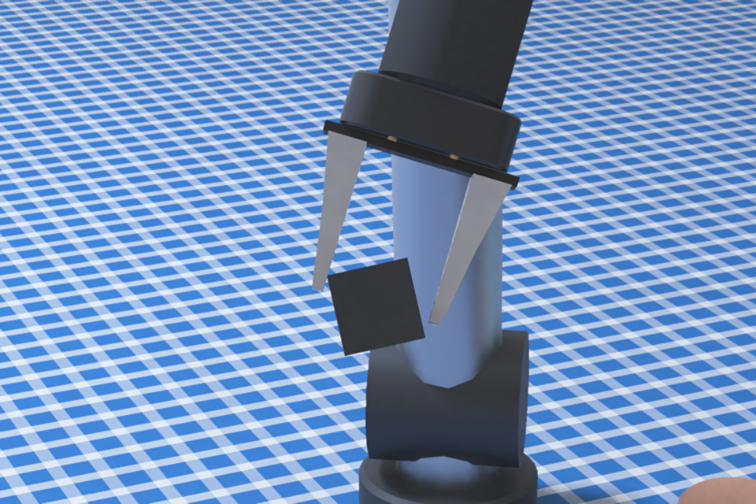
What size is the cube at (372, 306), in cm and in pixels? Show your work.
True size ≈ 4.3 cm
Edge pixels: (335, 315), (416, 297)
Apparent size = √((416 - 335)² + (315 - 297)²) = 83 px
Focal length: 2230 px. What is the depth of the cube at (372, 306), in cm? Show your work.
Depth = focal length · true size / apparent size = 2230 · 4.3 / 83 = 115.5 cm
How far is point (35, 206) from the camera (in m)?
2.28
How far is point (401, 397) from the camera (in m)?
1.57
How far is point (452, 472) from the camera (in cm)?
159.8
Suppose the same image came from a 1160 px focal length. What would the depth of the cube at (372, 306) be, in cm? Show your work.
Depth = focal length · true size / apparent size = 1160 · 4.3 / 83 = 60.1 cm
